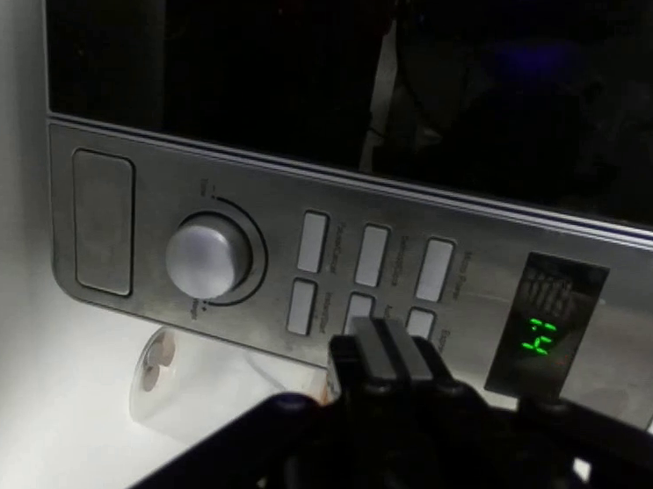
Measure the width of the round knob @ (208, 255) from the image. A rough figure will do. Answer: approx. 3 cm
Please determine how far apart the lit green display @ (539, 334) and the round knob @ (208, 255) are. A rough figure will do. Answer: approx. 12 cm
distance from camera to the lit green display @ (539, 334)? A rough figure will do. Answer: approx. 21 cm
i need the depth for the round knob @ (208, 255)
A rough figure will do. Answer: approx. 24 cm
